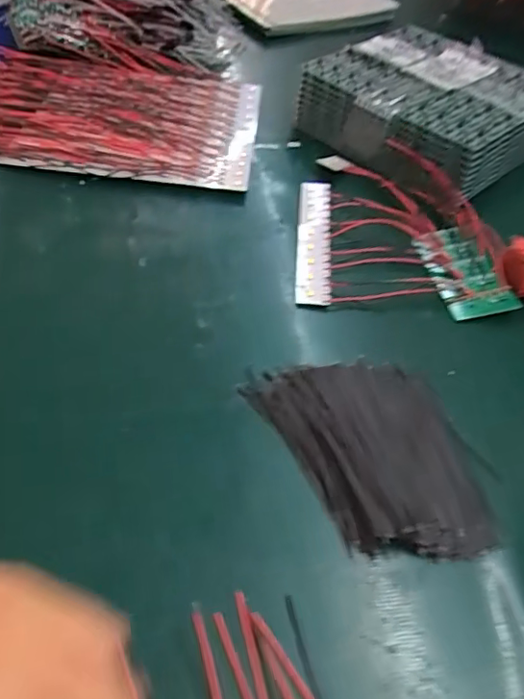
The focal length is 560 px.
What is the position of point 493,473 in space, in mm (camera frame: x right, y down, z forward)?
(133, 71, 325)

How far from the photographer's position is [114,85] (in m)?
0.608

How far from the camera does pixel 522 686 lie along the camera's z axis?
0.253 meters

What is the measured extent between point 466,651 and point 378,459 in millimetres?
99

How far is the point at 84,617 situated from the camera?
189 millimetres

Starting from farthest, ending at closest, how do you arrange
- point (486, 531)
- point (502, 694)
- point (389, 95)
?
point (389, 95) → point (486, 531) → point (502, 694)

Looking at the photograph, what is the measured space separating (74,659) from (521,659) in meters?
0.204

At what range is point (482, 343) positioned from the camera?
1.306 feet

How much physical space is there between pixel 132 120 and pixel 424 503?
18.02 inches

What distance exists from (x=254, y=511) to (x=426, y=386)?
14.2 cm

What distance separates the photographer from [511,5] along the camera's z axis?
29.90 inches

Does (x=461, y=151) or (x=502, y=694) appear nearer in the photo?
(x=502, y=694)

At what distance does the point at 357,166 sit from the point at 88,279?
26.8cm

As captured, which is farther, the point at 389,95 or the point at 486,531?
the point at 389,95

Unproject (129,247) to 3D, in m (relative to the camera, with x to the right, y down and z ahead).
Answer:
(-0.102, -0.078, 0.434)

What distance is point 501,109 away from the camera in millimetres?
518

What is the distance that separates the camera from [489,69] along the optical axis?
1.862 ft

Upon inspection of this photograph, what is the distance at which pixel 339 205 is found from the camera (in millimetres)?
489

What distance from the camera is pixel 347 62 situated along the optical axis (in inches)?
22.21

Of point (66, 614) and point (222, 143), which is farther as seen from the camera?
point (222, 143)

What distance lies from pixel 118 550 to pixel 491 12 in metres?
0.827

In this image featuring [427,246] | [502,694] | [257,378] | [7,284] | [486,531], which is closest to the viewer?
[502,694]

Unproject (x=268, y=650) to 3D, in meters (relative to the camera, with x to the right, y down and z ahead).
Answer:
(0.003, 0.138, 0.255)
